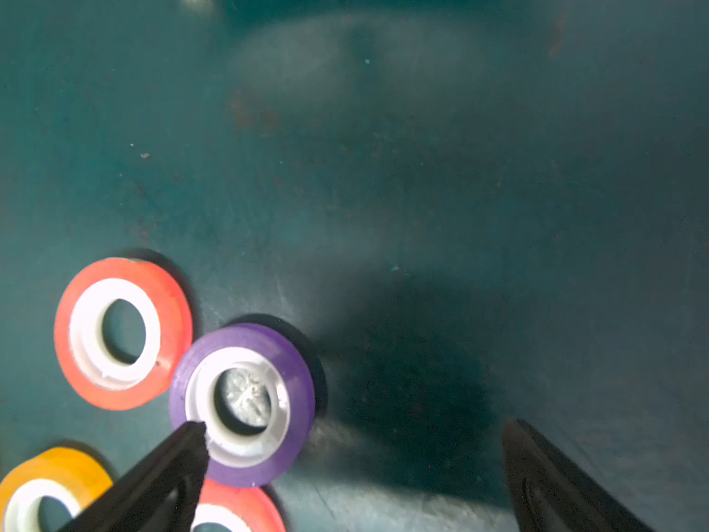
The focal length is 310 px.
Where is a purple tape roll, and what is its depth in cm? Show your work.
Position in the image: (249, 460)
Edges: (200, 337), (289, 467)
Apparent span = sqrt((289 - 200)^2 + (467 - 337)^2) = 158 px
True span ≈ 5.2 cm
Depth = focal length * true span / apparent span = 310 * 5.2 / 158 = 10.2 cm
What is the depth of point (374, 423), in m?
0.114
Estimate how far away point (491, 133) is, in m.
0.111
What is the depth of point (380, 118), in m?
0.117
